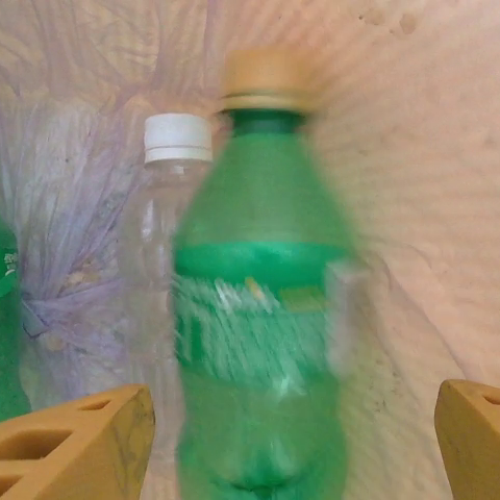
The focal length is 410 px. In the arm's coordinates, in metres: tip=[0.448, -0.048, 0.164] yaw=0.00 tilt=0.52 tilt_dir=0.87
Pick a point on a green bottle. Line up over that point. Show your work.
Green bottle: at (259, 343)
Spot straight below the gripper: (278, 385)
Offset right in the picture ≈ -0.005 m
Offset up in the picture ≈ 0.012 m
Picture right, in the arm's axes = (cos(yaw), sin(yaw)) = (cos(0.00), sin(0.00)) = (1.000, 0.000)
Picture up, in the arm's axes = (-sin(yaw), cos(yaw)) = (0.000, 1.000)
Move = offset right · picture right + offset up · picture up = -0.005 · (1.000, 0.000) + 0.012 · (0.000, 1.000) = (-0.005, 0.012) m
Target = tip + move = (0.448, -0.048) + (-0.005, 0.012) = (0.443, -0.036) m
Length of the move = √((-0.005)² + 0.012²) = 0.013 m
Lined up before the move (within 0.02 m)? 0.013 < 0.02, so yes
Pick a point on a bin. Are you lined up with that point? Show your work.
Bin: at (499, 208)
Spot straight below the gripper: (278, 385)
Offset right in the picture ≈ 0.043 m
Offset up in the picture ≈ 0.044 m
Picture right, in the arm's axes = (cos(yaw), sin(yaw)) = (cos(0.00), sin(0.00)) = (1.000, 0.000)
Picture up, in the arm's axes = (-sin(yaw), cos(yaw)) = (0.000, 1.000)
Move = offset right · picture right + offset up · picture up = 0.043 · (1.000, 0.000) + 0.044 · (0.000, 1.000) = (0.043, 0.044) m
Target = tip + move = (0.448, -0.048) + (0.043, 0.044) = (0.491, -0.004) m
Length of the move = √(0.043² + 0.044²) = 0.062 m
Lined up (within 0.02 m)? 0.062 ≥ 0.02, so no
